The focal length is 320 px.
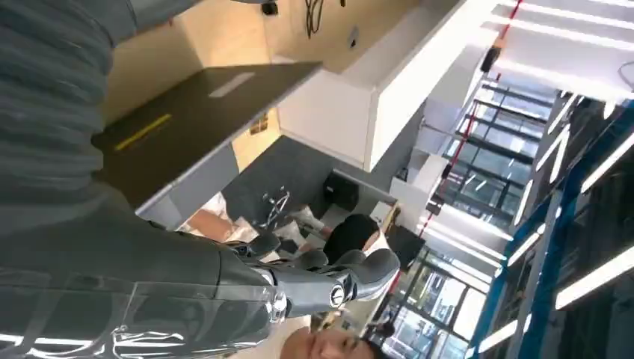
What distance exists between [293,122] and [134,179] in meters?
0.502

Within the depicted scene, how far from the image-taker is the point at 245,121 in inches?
12.13

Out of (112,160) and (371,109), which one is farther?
(371,109)

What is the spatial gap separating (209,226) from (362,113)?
588 mm

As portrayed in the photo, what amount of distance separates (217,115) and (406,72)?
42.4cm

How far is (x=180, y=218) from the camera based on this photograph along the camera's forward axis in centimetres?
59.5

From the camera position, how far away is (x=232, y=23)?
532 mm

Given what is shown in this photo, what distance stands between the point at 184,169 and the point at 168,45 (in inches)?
11.02

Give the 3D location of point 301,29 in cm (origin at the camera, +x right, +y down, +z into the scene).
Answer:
(-3.4, -32.8, 69.4)

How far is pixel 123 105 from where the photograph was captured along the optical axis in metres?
0.436

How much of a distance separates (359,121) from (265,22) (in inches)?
9.98

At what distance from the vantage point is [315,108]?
68.3 cm

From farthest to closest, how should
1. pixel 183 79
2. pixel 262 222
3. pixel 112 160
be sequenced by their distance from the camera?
pixel 262 222 → pixel 183 79 → pixel 112 160

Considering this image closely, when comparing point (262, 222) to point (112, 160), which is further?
point (262, 222)

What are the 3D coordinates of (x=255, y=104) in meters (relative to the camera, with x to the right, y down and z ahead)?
(-0.064, -0.080, 0.335)

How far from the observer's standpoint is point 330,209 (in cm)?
318.8

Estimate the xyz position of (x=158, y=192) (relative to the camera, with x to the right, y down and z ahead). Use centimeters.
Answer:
(-12.6, 0.9, 25.4)

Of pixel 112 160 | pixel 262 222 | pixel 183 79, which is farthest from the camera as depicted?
pixel 262 222

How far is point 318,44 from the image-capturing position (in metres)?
0.778

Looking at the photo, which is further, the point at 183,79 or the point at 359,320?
the point at 359,320

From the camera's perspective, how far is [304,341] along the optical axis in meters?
0.780

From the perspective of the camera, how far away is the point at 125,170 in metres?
0.301

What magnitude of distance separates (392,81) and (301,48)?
24.9cm
